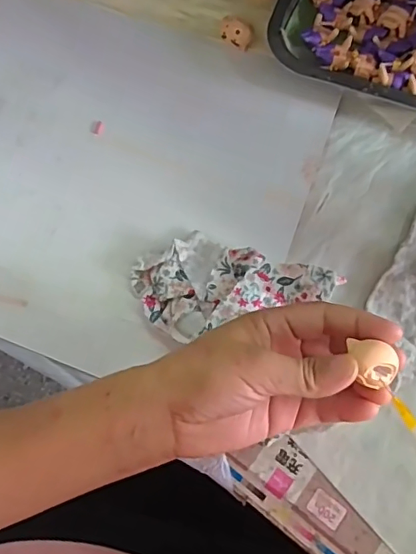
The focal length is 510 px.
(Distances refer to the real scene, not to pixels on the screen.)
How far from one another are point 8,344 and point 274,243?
0.22 m

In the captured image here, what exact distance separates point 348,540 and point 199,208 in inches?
10.17

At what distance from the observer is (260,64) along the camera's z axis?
1.414 feet

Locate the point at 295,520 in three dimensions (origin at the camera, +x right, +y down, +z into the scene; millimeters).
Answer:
(59, 163, 351)

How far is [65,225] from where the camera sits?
40.4 centimetres

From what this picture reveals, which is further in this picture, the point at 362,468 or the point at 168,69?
the point at 168,69

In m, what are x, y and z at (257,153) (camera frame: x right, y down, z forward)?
(0.041, -0.101, 0.417)

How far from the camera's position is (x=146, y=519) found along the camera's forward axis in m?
0.43

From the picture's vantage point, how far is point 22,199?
407mm

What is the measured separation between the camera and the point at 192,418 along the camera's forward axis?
28.1 centimetres

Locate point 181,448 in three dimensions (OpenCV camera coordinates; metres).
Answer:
(-0.015, 0.095, 0.289)

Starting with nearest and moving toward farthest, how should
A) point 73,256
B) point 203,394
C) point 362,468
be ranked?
point 203,394 → point 362,468 → point 73,256

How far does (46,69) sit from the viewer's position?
443mm

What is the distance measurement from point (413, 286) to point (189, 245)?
6.69 inches

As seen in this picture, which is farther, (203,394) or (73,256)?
(73,256)

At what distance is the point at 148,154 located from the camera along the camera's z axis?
421mm

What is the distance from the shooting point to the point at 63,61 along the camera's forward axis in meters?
0.45

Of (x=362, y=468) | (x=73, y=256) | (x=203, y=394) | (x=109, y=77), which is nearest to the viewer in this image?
(x=203, y=394)

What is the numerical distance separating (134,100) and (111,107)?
20mm

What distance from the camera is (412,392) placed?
0.36 metres

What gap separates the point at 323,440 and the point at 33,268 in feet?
0.81

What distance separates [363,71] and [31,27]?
0.29 metres

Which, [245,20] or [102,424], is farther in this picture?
[245,20]
